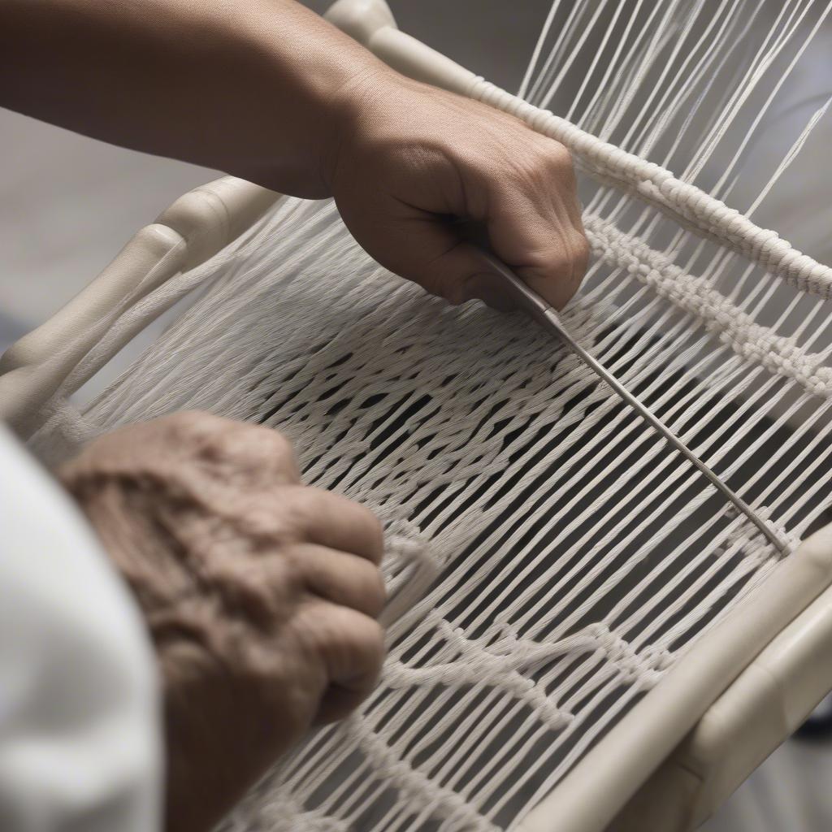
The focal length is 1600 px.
range to the metal weaving needle seen at (552,321) (mm): 569
